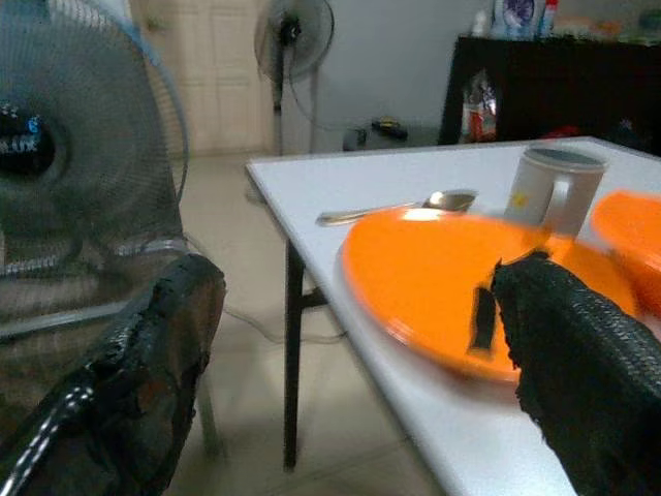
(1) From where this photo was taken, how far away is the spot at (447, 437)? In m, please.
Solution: 0.234 m from the camera.
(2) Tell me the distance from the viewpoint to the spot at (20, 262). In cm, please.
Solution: That's 69.2 cm.
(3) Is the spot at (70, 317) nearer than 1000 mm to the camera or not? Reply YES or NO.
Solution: YES.
